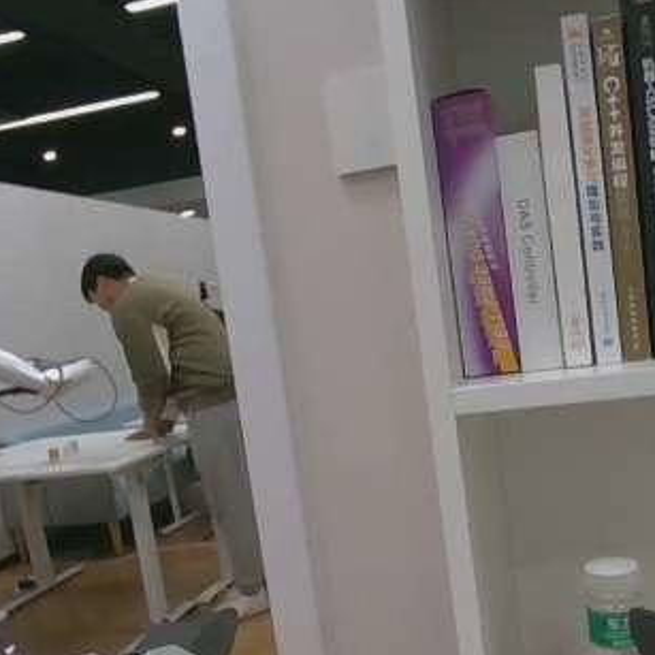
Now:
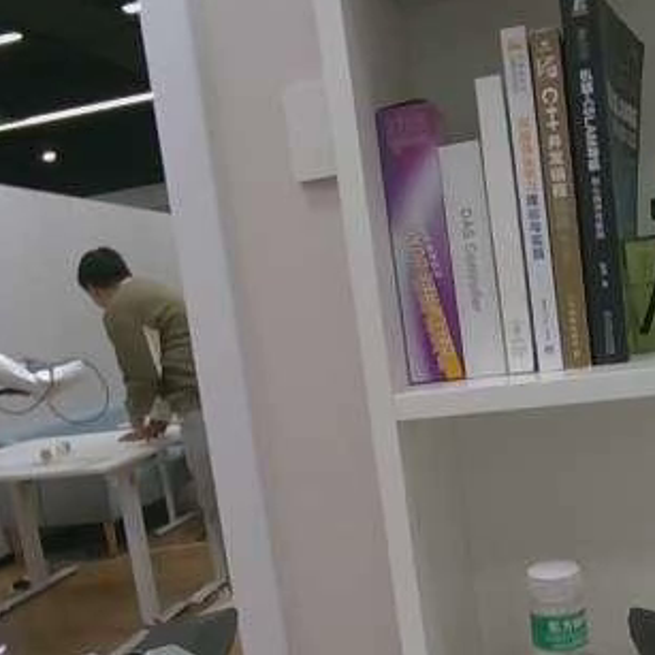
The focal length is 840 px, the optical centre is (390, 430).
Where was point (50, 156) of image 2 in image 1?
[50, 156]
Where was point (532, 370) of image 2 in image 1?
[590, 363]
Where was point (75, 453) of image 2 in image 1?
[82, 452]
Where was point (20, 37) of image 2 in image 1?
[22, 36]
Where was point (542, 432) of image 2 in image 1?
[586, 427]
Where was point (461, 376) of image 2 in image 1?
[517, 370]
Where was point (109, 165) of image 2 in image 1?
[110, 164]
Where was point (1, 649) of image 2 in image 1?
[9, 649]
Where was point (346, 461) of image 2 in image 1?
[385, 458]
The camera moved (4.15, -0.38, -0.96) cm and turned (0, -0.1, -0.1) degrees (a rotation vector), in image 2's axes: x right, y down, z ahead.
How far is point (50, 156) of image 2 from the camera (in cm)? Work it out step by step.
Match in image 1: (50, 156)
Lens distortion: small
Corrected for the turn = (50, 156) rotated by (0, 0.1, 0.1) degrees = (52, 156)
Disparity in x = 52 − 50 = 2 px, too small to triangulate
Estimated depth ≈ 626.4 cm
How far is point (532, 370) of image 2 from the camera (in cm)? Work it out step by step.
Match in image 1: (590, 363)
Lens distortion: small
Corrected for the turn = (590, 363) rotated by (0, 0.1, 0.1) degrees = (592, 363)
Disparity in x = 592 − 532 = 60 px
Pixels from centre = 592 − 390 = 202 px
Depth = (focal length × move right − pixels from centre × move ahead) ÷ disparity = (840 × 4.15 − 202 × (-0.96)) ÷ 60 = (3486 − (-193.92)) ÷ 60 = 3679.92 ÷ 60 = 61.3 cm
